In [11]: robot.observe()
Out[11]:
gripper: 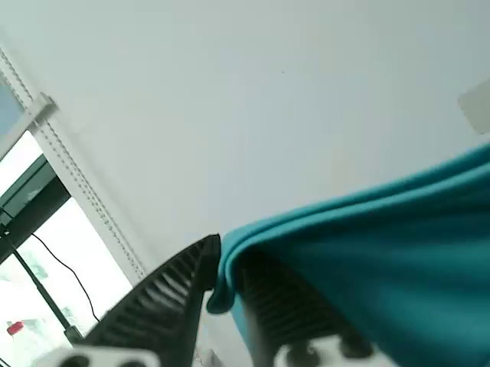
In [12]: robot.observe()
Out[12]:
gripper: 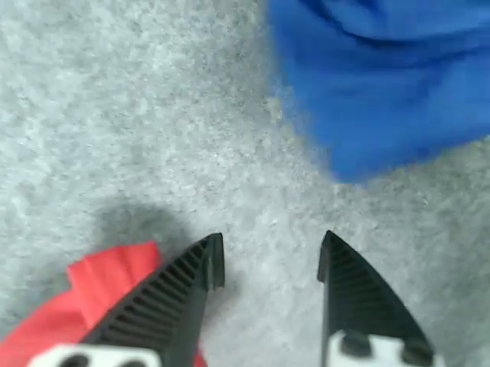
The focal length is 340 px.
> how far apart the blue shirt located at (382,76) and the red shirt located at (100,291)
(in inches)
6.7 inches.
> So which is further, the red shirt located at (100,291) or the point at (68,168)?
The point at (68,168).
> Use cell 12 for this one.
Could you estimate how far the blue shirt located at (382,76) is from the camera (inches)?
6.7 inches.
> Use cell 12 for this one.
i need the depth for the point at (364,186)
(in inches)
7.3 inches.
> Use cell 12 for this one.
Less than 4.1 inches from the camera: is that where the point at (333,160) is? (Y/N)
N.
